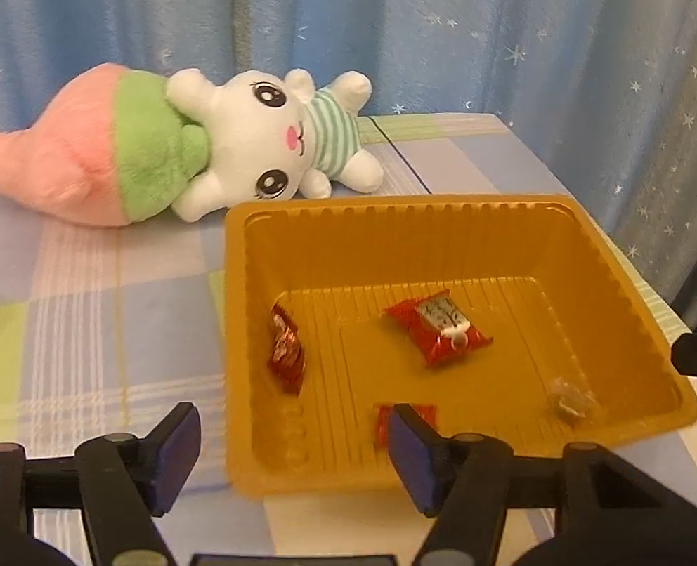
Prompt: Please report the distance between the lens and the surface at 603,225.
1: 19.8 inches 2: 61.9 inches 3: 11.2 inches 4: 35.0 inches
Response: 4: 35.0 inches

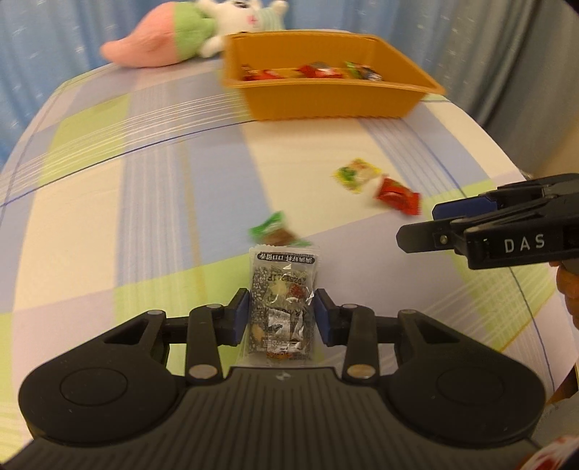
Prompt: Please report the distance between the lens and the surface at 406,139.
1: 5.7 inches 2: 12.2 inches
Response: 2: 12.2 inches

